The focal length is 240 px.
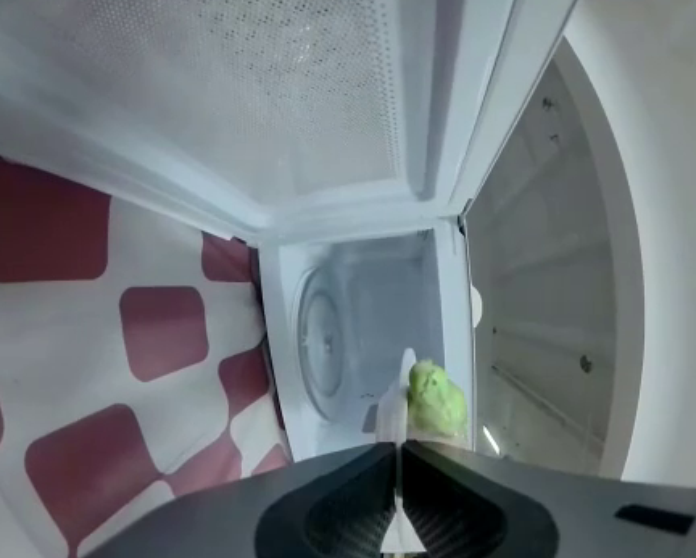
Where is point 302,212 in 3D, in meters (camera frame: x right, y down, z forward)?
(-0.044, -0.063, 0.231)

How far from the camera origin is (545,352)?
257.9 cm

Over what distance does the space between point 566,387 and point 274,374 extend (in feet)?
11.54

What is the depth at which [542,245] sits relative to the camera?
273.2cm

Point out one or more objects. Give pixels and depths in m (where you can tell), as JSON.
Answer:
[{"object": "glass turntable", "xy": [324, 344]}, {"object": "green stem", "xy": [435, 399], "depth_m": 0.101}]

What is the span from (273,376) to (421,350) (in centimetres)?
31.7

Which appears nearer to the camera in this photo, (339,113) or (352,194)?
(339,113)

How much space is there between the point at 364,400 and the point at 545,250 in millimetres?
3490

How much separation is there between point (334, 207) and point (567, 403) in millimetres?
3605

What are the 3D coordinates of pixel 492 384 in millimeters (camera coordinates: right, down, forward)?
(2890, 2094, 4024)

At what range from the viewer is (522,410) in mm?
2944

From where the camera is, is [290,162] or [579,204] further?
[579,204]

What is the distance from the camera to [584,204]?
75.74 inches

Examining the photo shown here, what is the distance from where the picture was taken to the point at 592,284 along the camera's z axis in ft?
6.04

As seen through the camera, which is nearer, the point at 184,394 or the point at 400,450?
the point at 400,450

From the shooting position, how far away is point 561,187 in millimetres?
2270

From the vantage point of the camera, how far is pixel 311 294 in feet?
1.15

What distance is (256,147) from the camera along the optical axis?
0.15 m
